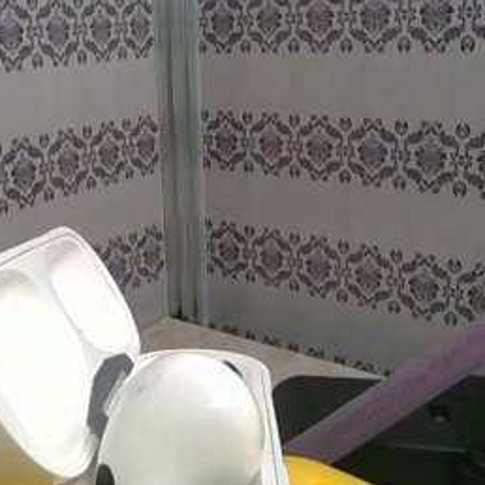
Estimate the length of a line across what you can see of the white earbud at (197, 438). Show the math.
Physical size: about 1.5 cm
Opposite edges: (102, 438), (264, 438)
Apparent size = 264 - 102 = 162 px
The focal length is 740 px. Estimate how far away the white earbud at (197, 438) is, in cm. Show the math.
Depth = focal length * physical size / apparent size = 740 * 1.5 / 162 = 6.9 cm
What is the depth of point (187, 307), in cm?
92.8
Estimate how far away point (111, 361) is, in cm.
9.1
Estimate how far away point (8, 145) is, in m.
0.713
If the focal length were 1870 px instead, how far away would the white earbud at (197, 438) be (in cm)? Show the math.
Depth = focal length * physical size / apparent size = 1870 * 1.5 / 162 = 17.3 cm
